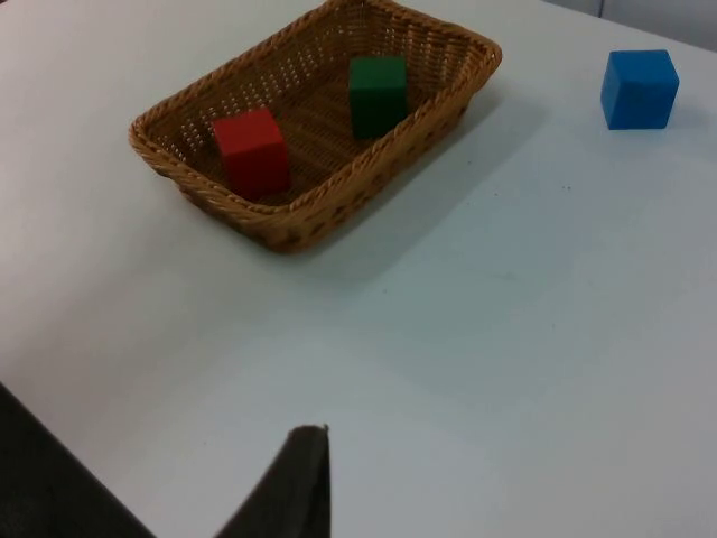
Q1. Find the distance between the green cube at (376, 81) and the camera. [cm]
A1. 58.0 cm.

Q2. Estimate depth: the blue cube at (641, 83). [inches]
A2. 22.6 in.

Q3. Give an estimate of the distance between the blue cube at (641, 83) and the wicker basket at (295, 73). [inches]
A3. 12.1 in.

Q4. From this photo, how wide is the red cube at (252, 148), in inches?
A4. 2.0 in.

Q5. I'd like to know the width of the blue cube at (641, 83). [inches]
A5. 2.5 in.

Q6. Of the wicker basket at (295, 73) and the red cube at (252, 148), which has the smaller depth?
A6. The red cube.

